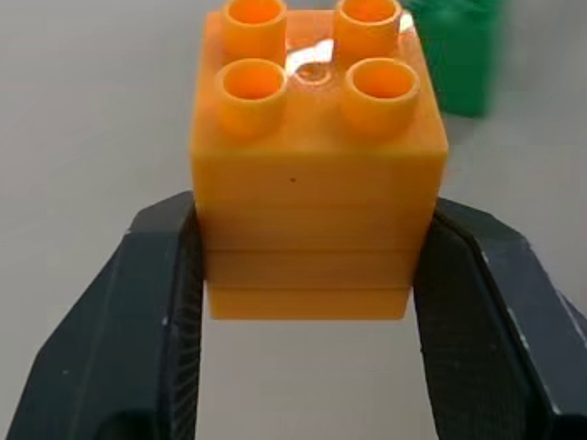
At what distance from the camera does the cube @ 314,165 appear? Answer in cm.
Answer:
That's 8.3 cm.
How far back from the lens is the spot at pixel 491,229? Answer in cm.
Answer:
8.6 cm, roughly.
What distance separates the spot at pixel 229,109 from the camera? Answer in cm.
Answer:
The camera is 8.1 cm from the spot at pixel 229,109.
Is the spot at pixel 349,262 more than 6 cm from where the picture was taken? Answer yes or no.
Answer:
yes
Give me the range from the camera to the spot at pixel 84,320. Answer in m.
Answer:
0.068 m.
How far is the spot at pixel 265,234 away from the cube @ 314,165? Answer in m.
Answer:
About 0.014 m.
